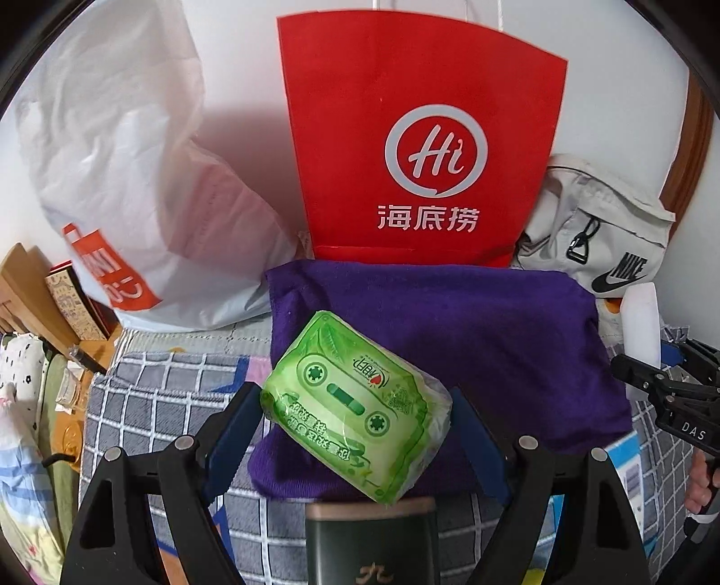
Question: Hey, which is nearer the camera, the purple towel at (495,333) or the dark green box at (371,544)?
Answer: Should be the dark green box.

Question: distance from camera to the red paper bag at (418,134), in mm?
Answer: Approximately 173 millimetres.

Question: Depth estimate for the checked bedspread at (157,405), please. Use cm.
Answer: 21.6 centimetres from the camera.

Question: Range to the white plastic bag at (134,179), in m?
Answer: 0.111 metres.

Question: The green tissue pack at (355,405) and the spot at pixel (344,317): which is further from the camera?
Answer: The spot at pixel (344,317) is deeper.

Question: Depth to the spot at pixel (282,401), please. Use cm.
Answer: I'd say 10.4 centimetres.

